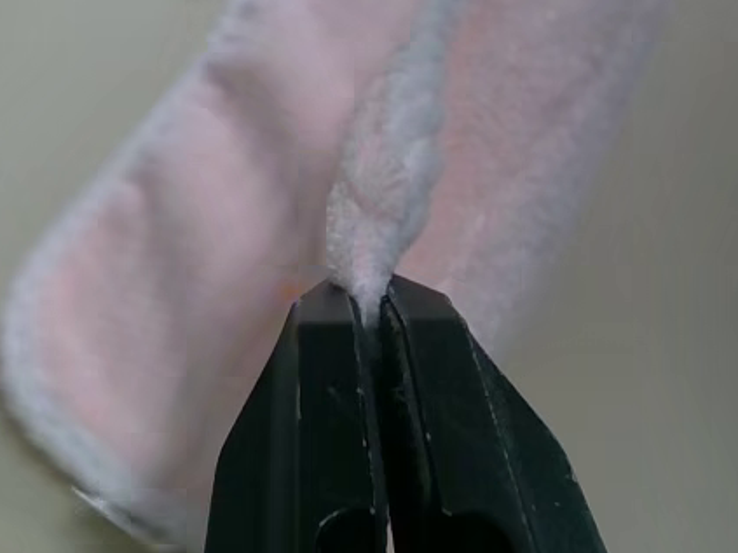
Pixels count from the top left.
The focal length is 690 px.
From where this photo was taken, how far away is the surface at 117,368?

It's about 17.5 centimetres away.

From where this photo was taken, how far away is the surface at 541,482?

It's about 6.4 centimetres away.

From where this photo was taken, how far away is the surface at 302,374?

It's about 7.0 centimetres away.

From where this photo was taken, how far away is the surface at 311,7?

It's about 24.7 centimetres away.

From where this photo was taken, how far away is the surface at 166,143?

It's about 21.7 centimetres away.

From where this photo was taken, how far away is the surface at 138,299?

It's about 18.6 centimetres away.

